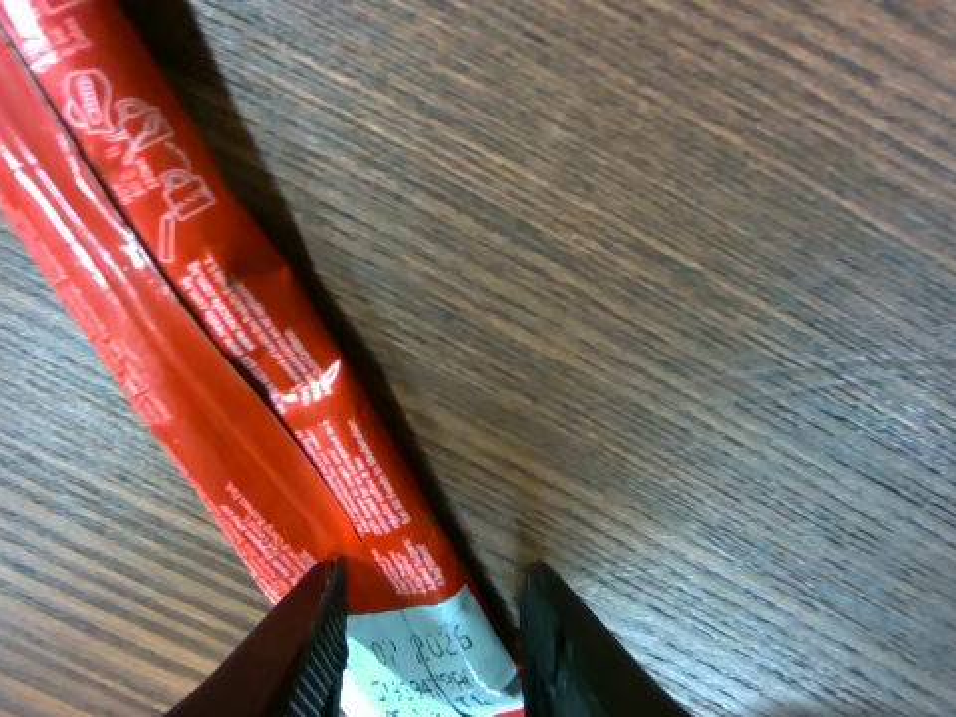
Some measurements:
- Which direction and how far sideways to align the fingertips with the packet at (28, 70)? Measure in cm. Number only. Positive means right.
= -4.9
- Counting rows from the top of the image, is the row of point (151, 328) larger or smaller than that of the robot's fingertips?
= smaller
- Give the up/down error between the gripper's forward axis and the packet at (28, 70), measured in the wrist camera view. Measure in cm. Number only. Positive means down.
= -7.0
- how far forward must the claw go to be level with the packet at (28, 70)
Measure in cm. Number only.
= 1.3
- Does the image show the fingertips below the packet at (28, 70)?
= yes
